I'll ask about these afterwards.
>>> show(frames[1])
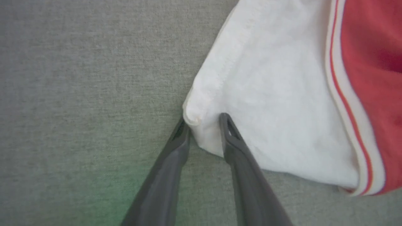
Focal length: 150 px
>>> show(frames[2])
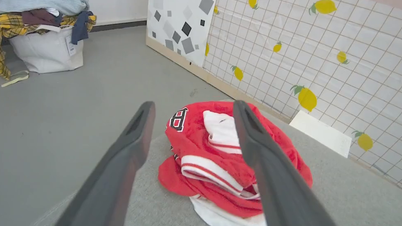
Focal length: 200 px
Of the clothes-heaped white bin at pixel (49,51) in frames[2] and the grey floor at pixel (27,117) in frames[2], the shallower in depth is the grey floor.
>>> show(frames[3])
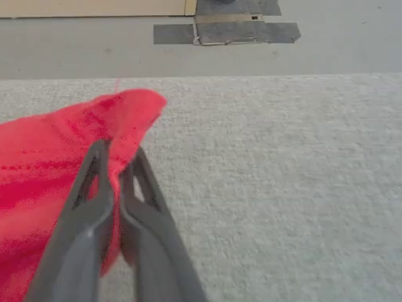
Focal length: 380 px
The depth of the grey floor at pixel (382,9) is 76.1 cm.
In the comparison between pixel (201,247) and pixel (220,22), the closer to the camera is pixel (201,247).
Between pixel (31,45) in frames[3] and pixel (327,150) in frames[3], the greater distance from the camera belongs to pixel (31,45) in frames[3].
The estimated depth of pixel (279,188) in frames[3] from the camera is 15.1 cm.
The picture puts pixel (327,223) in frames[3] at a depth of 14.6 cm.
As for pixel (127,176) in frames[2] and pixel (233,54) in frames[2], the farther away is pixel (233,54) in frames[2].
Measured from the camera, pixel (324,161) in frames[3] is 16.2 cm away.
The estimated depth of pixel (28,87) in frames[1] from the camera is 8.3 cm.
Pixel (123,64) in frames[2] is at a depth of 124.6 cm.
